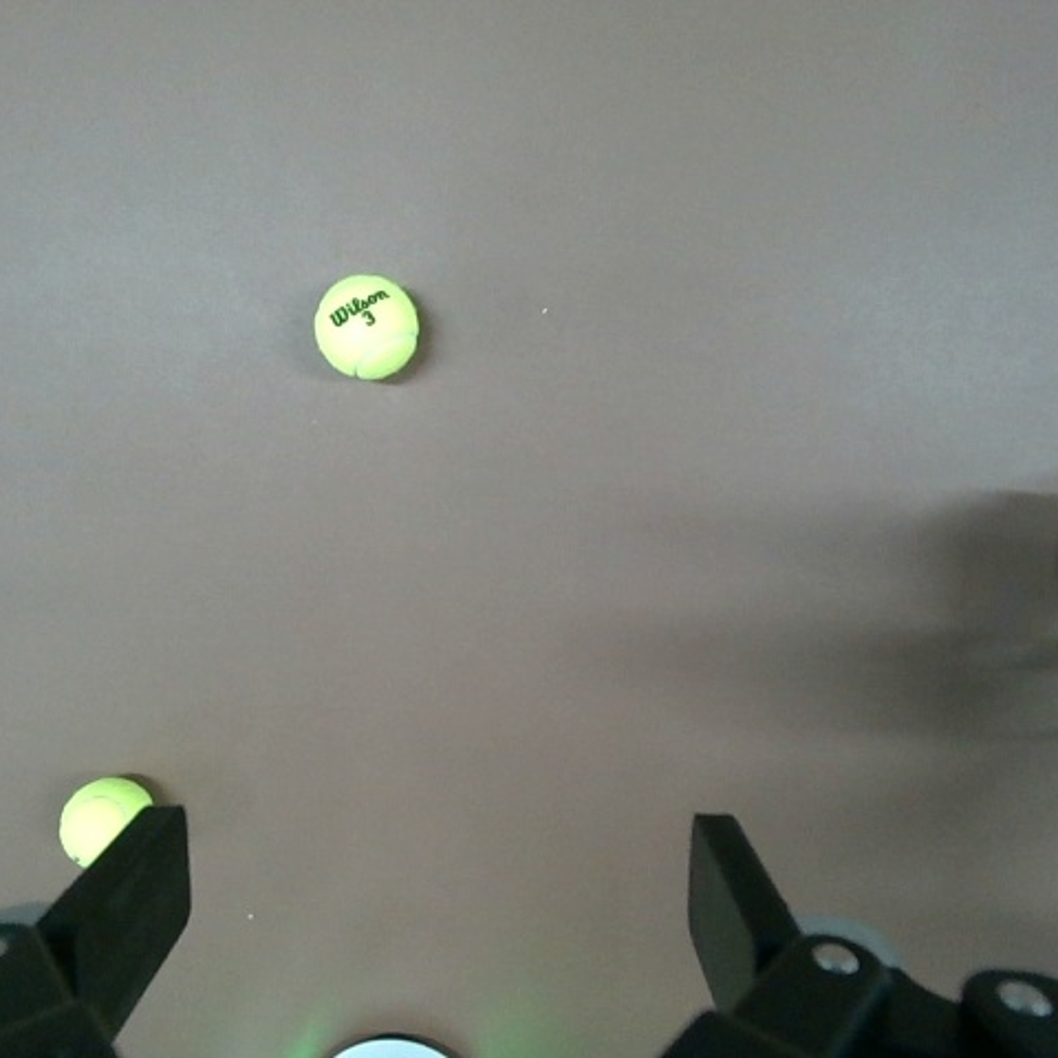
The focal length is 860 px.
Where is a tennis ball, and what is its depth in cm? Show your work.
Pixel: (366, 320)
Endpoints: (366, 276), (366, 378)
Span in pixels = 378 - 276 = 102 px
Actual span ≈ 6.6 cm
Distance = focal length * actual span / span in pixels = 860 * 6.6 / 102 = 55.6 cm
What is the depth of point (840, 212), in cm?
59.2
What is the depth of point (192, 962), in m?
0.698
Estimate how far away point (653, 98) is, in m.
0.582
